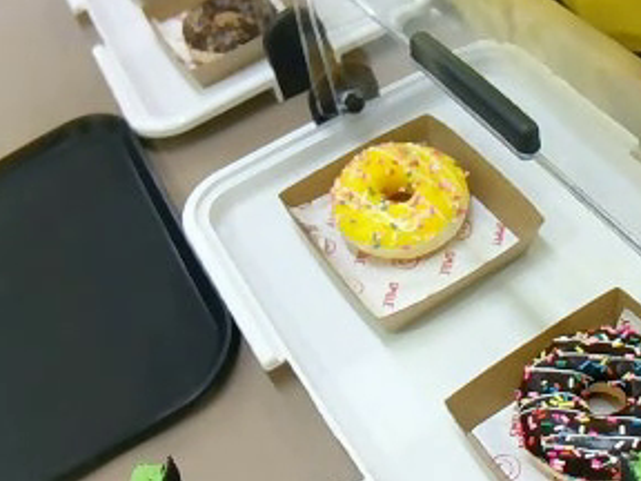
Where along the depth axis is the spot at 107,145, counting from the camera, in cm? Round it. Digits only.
74
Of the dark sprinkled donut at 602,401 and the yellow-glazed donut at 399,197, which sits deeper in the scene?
yellow-glazed donut
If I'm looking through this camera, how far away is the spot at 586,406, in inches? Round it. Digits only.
17
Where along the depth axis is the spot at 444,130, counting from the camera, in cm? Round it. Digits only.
62
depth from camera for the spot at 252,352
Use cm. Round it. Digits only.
56
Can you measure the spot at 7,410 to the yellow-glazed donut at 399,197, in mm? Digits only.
335
